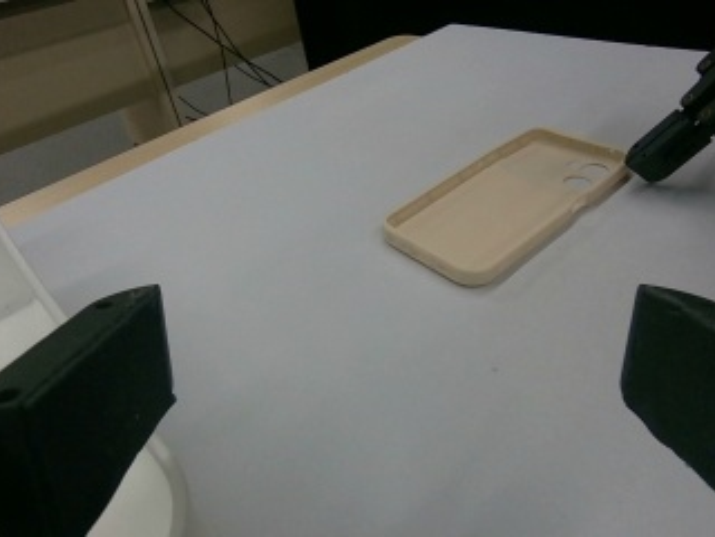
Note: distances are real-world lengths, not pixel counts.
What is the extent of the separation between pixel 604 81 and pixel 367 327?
36.5 cm

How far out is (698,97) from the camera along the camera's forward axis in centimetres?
28.4

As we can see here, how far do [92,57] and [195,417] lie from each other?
5.493 ft

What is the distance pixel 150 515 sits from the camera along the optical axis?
18.9 centimetres

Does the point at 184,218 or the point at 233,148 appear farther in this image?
the point at 233,148

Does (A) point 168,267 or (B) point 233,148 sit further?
(B) point 233,148

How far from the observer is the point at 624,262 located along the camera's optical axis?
268mm

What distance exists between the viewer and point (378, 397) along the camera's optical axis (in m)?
0.220

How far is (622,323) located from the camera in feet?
0.777

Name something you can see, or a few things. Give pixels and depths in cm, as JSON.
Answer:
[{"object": "case", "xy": [510, 202], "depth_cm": 32.4}]

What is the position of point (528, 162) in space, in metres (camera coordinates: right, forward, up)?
(0.128, 0.362, 0.079)

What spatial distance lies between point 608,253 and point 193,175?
1.041ft

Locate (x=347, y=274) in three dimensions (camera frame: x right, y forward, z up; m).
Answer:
(-0.006, 0.287, -0.003)

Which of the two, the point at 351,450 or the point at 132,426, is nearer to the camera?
the point at 132,426

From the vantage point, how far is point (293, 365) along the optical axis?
0.239 metres

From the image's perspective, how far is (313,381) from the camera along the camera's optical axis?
231 mm

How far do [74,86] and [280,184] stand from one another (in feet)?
4.960

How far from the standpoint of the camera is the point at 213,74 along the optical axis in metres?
1.773
